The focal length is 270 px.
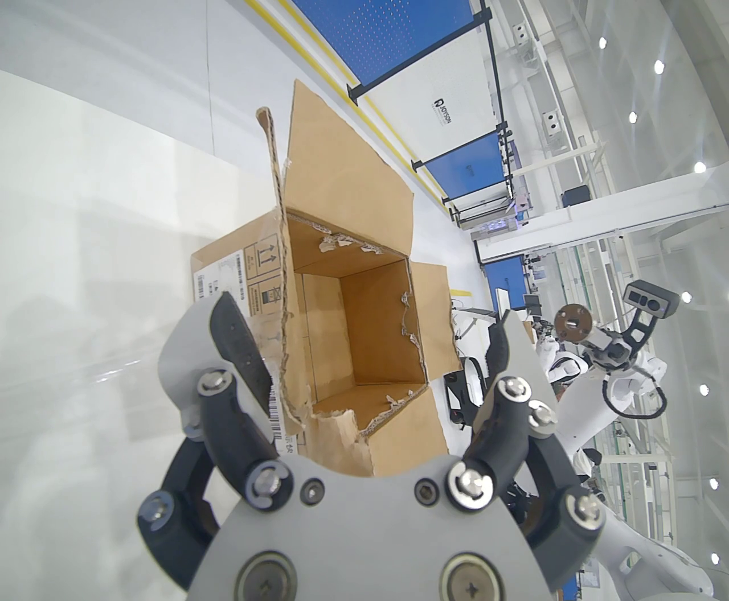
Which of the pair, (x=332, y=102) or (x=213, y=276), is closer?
(x=213, y=276)

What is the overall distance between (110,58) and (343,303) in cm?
111.9

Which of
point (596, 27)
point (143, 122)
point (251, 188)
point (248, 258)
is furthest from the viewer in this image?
point (596, 27)

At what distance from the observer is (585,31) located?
4.260m

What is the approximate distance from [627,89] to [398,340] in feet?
22.374

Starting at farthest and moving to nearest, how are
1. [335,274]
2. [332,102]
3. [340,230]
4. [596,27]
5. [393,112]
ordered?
[596,27], [393,112], [332,102], [335,274], [340,230]

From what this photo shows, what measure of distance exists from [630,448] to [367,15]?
26.607 ft

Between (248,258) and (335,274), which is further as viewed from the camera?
(335,274)

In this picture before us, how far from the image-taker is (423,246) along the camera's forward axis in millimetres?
3370

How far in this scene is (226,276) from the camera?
281mm

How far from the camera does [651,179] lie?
4.235 metres

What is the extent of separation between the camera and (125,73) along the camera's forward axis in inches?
31.70

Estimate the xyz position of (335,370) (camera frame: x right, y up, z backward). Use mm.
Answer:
(-65, -129, -505)

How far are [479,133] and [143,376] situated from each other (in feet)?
12.007

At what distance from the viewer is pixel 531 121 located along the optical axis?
15.169 feet

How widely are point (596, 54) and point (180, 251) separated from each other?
7.221m

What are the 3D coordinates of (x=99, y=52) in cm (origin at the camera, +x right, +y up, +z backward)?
(-84.9, 77.5, -74.0)

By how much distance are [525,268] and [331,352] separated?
6.424m

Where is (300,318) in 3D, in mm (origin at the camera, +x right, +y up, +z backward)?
(-116, -30, -456)

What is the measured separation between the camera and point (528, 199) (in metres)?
5.171

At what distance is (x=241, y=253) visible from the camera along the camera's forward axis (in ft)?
0.883

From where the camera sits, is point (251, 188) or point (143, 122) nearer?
point (251, 188)

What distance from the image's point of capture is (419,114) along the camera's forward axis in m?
2.647
